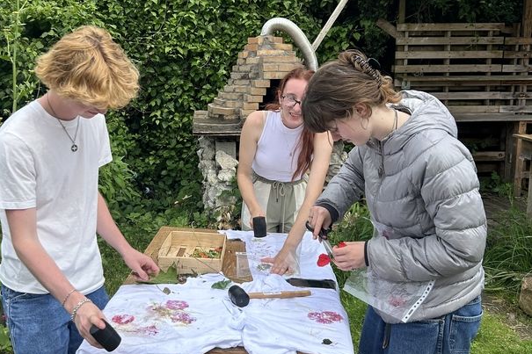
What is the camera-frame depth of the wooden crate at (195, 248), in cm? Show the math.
Edge pixels: (158, 251), (224, 251)
True size across the view ≈ 35.7 cm
Apparent size = 224 − 158 = 66 px
Focal length ≈ 500 px
Distance from the camera = focal length × true size ÷ apparent size = 500 × 35.7 ÷ 66 = 270.5 cm
